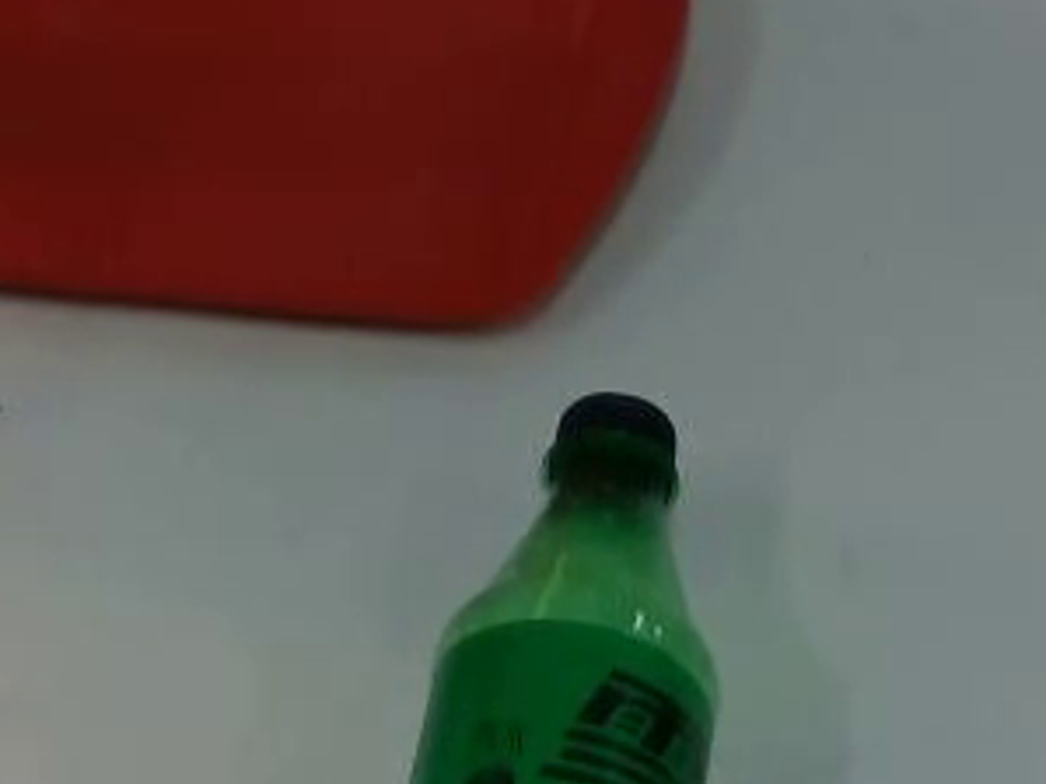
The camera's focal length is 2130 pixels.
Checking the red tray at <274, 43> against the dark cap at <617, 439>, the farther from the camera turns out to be the red tray.
